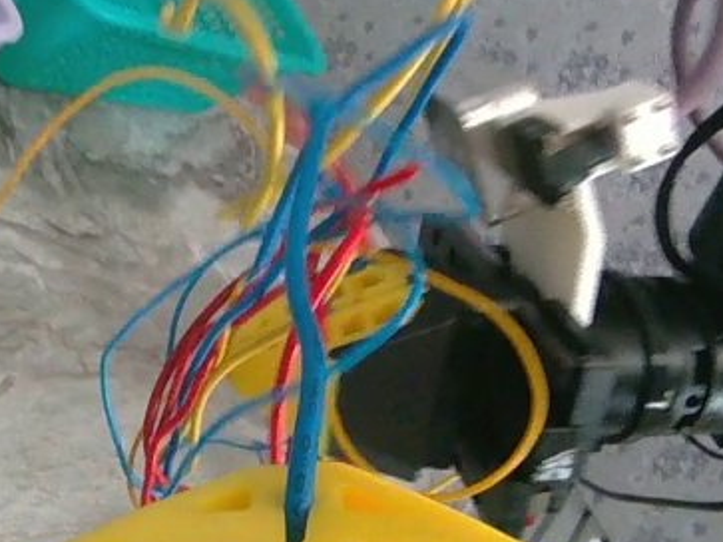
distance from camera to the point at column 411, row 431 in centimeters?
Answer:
24.8 cm
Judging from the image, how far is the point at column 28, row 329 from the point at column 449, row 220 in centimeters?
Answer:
22.8 cm
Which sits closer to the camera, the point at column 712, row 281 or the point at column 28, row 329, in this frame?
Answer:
the point at column 712, row 281
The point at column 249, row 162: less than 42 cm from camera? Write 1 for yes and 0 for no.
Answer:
0
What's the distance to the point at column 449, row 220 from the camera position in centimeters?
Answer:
26.9 cm
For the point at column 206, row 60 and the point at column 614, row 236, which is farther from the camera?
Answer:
the point at column 614, row 236
